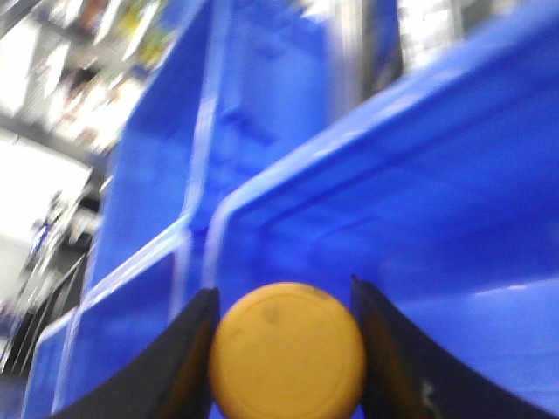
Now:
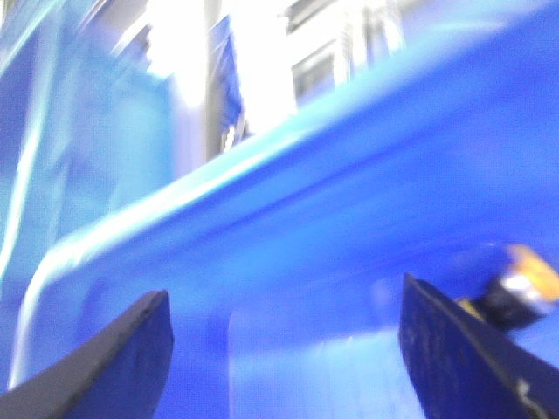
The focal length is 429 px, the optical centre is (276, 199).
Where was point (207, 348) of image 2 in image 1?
hidden
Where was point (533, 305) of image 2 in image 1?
out of view
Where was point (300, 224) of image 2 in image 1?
[467, 159]
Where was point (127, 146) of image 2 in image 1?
[287, 94]
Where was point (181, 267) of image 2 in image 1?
[341, 202]
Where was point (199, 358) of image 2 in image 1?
hidden
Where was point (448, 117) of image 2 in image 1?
out of view
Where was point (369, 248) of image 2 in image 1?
[545, 187]
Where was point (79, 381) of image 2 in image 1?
on the gripper
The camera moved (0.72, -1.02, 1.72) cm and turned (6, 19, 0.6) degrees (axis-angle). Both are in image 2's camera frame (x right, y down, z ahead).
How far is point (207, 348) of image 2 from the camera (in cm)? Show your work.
In image 1: hidden, so can't triangulate
Depth ≈ 34.3 cm
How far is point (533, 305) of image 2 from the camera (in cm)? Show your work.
In image 1: out of view, so can't triangulate
Depth ≈ 21.0 cm
